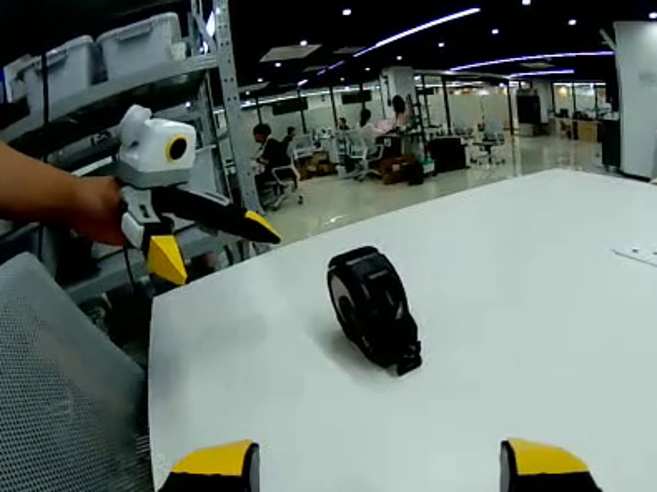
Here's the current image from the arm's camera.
Where along the depth axis is the point at (291, 454), counting from the camera? Answer in inches. Roughly is fine.
8
How far does the point at (604, 381) lie from the point of view of this shot? Answer in inches. Roughly is fine.
7
What distance separates the point at (421, 188) from the camera? Answer in inches. Roughly is fine.
162
Answer this for the image: the point at (423, 158) closer to the camera than the point at (563, 316)? Write 1 for yes and 0 for no.
0
What is the depth value of the point at (251, 472)? Answer in inches. Roughly is fine.
3
More than 5 inches between the camera and the point at (150, 203)? Write 1 for yes and 0 for no.
1
Determine the distance from the point at (423, 158) to the point at (563, 316). Answer in inches. Roughly is fine.
192
So how far is the point at (150, 203) from the point at (421, 188)? Answer in inches. Roughly is fine.
160
